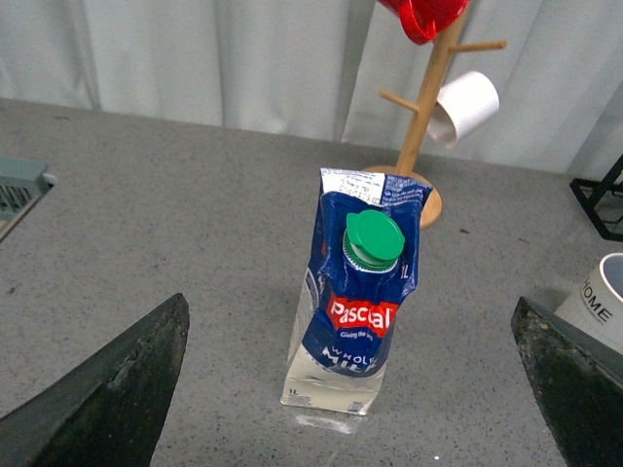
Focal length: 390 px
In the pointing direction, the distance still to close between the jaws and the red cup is 31.2 cm.
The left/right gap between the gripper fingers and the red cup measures 9.0 cm to the right.
